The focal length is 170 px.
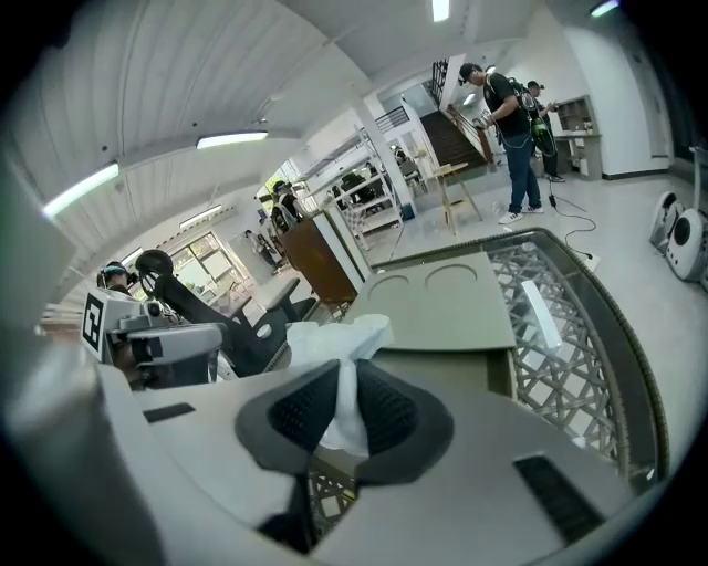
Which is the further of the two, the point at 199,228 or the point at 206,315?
the point at 199,228

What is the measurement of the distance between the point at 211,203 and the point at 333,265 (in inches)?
201.86

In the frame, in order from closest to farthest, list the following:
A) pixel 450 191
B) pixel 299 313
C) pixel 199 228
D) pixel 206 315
pixel 206 315, pixel 299 313, pixel 450 191, pixel 199 228

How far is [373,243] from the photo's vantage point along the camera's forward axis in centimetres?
283.4

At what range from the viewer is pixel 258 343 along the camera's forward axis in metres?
0.782

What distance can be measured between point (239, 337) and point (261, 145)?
12.270 feet

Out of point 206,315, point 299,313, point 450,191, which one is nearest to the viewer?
point 206,315

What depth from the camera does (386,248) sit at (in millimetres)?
2403

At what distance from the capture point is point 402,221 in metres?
2.864

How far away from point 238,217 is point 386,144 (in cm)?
503.3

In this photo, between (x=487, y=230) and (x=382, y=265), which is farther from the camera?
(x=487, y=230)

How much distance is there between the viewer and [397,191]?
2.978m

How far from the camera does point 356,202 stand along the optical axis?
373.3 centimetres

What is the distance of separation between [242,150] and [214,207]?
179.1 centimetres

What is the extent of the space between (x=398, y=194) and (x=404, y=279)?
3278mm

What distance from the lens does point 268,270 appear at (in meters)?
5.465

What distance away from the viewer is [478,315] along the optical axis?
6.42 inches

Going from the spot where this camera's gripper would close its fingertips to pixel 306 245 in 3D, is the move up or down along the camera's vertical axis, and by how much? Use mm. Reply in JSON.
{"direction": "up", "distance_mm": 130}

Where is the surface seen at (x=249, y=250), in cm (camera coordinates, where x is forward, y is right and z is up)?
(502.7, -343.9, 98.5)

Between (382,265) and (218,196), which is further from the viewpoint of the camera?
(218,196)

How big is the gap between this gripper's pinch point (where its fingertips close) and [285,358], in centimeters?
31.3

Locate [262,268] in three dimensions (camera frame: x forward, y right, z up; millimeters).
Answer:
(5326, -3079, 404)

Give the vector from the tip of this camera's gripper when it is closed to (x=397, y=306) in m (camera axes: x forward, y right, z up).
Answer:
(0.143, 0.076, 0.012)

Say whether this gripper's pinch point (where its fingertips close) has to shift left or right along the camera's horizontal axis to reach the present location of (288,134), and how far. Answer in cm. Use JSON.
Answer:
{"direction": "left", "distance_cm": 133.2}

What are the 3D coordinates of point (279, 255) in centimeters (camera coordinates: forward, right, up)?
(579.7, -267.8, 87.8)

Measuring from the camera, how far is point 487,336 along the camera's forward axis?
5.48 inches

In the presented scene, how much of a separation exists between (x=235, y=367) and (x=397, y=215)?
3.034 m
